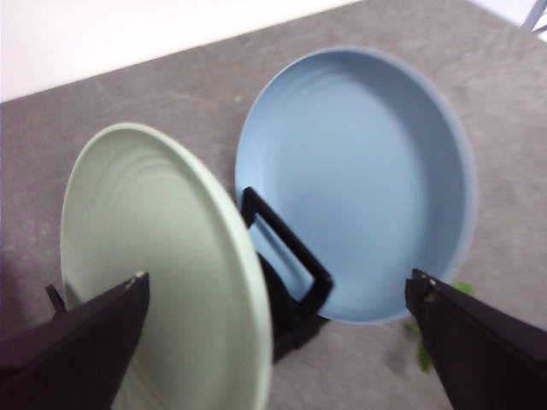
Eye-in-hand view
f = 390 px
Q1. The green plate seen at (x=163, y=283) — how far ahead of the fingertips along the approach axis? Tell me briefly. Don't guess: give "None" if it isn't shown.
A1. Still 8.5 cm.

